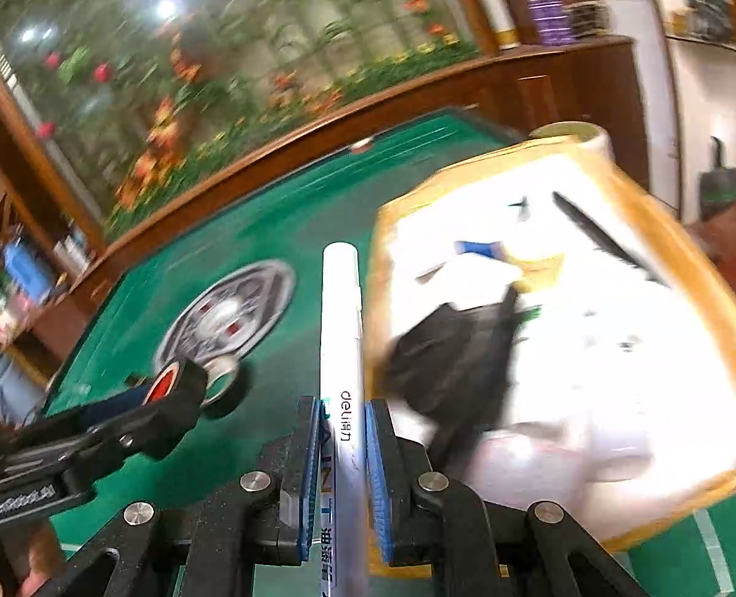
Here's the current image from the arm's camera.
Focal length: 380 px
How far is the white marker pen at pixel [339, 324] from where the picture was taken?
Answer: 12.9 centimetres
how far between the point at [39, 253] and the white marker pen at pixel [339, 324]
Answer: 197.2 centimetres
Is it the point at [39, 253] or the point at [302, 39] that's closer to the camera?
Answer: The point at [302, 39]
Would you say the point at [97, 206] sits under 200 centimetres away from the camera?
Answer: Yes
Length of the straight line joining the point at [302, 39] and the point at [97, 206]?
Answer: 109.2 centimetres
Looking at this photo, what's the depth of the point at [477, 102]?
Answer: 123.2 centimetres
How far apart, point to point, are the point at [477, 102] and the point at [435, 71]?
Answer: 18.8 centimetres
